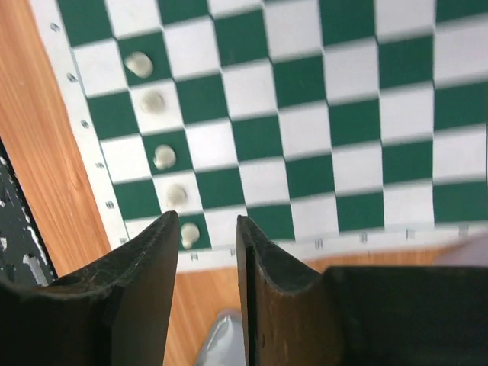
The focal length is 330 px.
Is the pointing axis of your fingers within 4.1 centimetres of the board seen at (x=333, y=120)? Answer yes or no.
no
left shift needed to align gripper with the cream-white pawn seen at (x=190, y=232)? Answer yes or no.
yes
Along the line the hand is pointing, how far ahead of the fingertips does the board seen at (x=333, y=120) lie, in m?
about 0.112 metres
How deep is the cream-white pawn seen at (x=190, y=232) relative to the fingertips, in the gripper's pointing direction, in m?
about 0.068 metres
